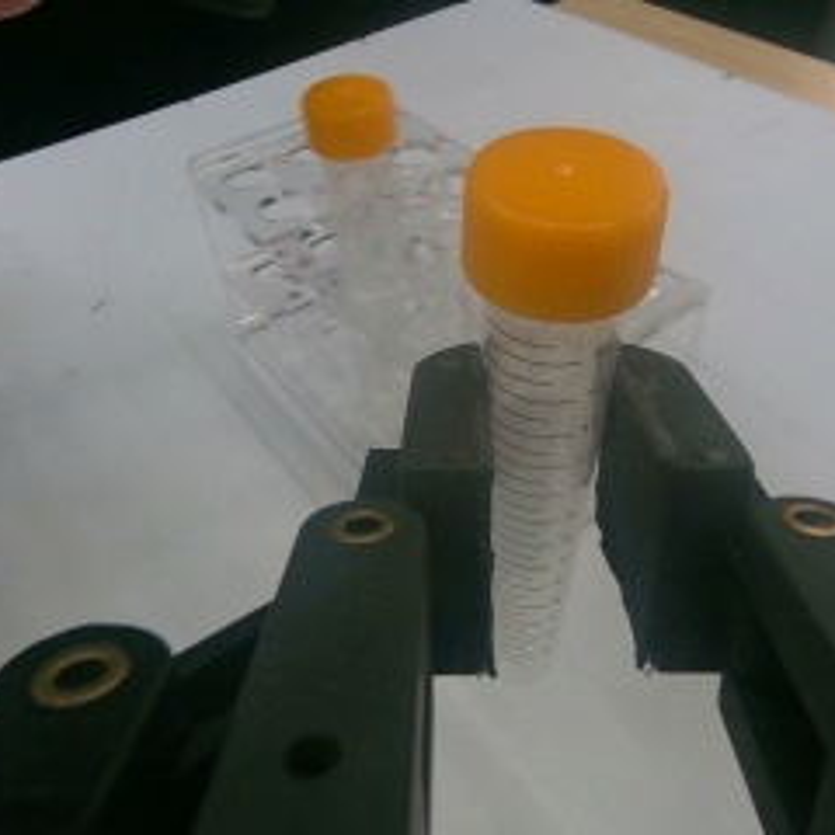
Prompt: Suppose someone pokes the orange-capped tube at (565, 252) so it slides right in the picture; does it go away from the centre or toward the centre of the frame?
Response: away from the centre

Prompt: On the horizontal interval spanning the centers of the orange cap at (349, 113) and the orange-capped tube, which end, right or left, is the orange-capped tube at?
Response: right

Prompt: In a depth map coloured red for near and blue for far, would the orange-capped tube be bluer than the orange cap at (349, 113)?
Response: no

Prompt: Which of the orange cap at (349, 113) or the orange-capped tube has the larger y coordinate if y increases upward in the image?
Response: the orange cap

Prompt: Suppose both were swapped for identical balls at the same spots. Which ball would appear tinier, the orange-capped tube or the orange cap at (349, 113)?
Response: the orange cap

